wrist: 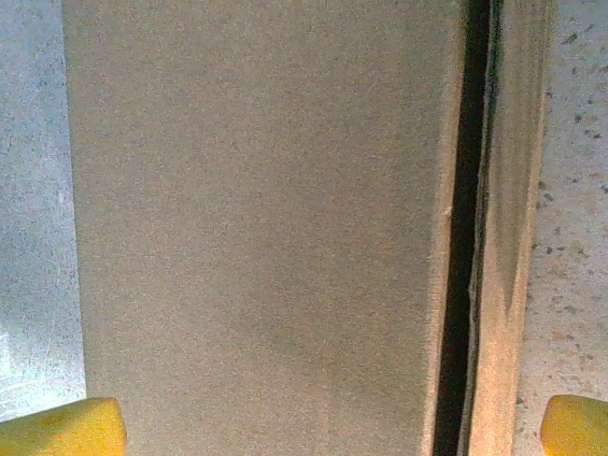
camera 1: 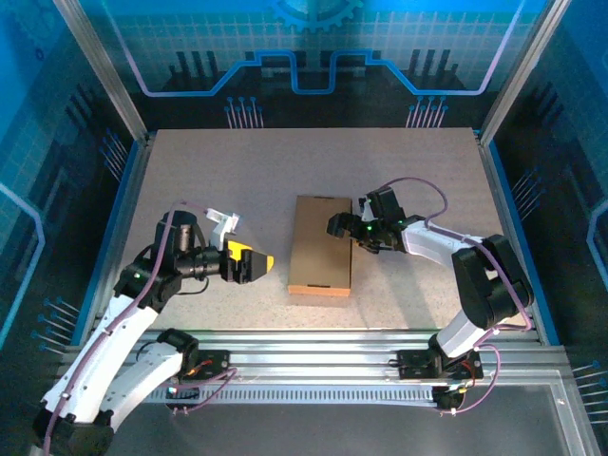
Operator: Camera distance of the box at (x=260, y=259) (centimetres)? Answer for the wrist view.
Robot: about 13.3 centimetres
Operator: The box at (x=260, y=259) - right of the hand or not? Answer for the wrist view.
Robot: no
